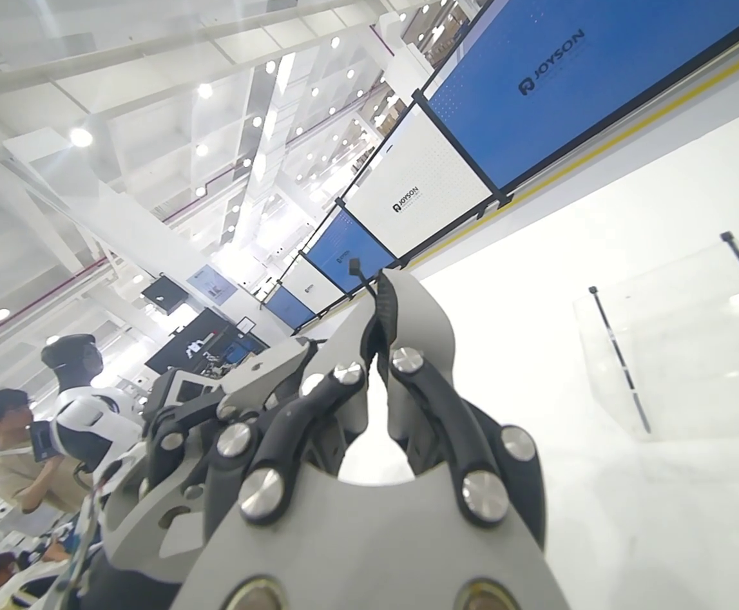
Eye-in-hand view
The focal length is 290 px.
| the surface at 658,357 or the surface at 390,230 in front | the surface at 658,357 |
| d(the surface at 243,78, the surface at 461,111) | 394.4 cm |
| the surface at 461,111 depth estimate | 186.9 cm |
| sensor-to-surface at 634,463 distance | 15.7 cm |
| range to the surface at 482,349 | 33.6 cm |
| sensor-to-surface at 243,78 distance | 423.2 cm |
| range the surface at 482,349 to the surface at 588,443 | 15.9 cm |
